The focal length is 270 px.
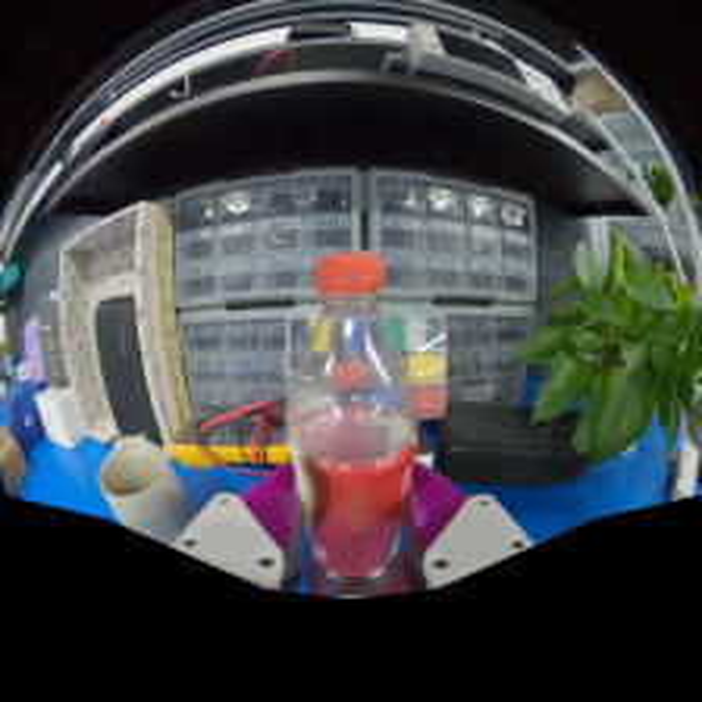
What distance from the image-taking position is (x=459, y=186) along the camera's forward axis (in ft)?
1.051

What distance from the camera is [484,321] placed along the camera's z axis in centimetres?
37.2

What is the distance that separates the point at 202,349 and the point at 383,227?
30.7cm

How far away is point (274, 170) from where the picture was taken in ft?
1.401

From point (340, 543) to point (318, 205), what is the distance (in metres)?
0.356

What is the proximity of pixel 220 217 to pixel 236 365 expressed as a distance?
0.212 meters

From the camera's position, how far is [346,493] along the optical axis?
9.0cm

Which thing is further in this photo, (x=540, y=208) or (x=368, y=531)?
(x=540, y=208)

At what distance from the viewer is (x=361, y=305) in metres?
0.095

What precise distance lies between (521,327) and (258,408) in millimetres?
416

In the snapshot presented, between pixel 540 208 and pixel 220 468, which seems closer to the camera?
pixel 220 468

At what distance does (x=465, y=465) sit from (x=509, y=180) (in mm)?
534

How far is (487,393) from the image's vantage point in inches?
15.41

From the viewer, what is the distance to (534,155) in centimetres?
26.4

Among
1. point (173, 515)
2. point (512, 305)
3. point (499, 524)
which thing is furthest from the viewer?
point (512, 305)

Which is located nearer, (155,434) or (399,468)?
(399,468)

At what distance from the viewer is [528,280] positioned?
362mm

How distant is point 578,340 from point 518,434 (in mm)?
134

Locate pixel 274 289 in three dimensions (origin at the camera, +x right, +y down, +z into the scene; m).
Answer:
(-0.104, -0.079, 0.347)

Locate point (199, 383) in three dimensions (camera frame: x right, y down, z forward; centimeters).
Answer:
(-23.5, 5.3, 36.9)

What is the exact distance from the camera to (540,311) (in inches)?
21.14

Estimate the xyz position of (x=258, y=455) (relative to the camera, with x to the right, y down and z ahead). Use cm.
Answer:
(-11.1, 12.5, 29.1)

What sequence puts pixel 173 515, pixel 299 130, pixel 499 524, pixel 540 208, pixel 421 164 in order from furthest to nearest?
pixel 540 208 → pixel 421 164 → pixel 299 130 → pixel 173 515 → pixel 499 524
